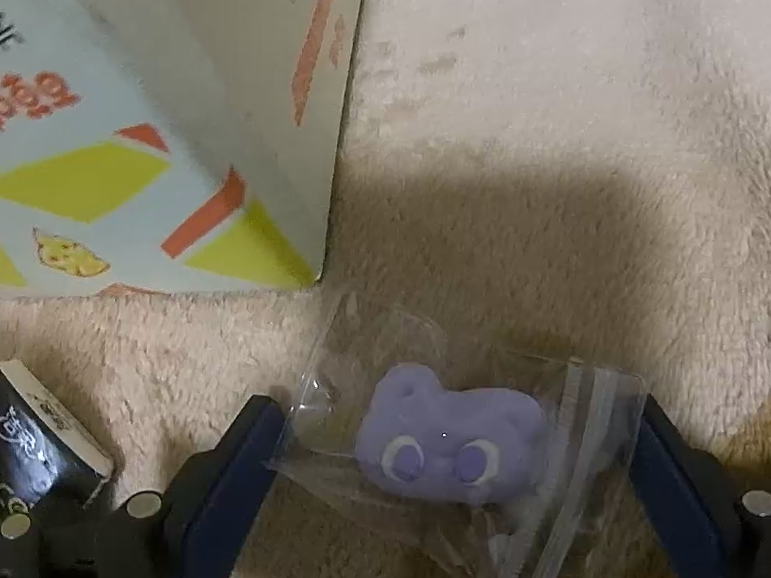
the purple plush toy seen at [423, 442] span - 4.0 centimetres
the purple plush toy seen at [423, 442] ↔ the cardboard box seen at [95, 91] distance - 8.9 centimetres
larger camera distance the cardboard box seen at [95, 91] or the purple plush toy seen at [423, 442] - the purple plush toy
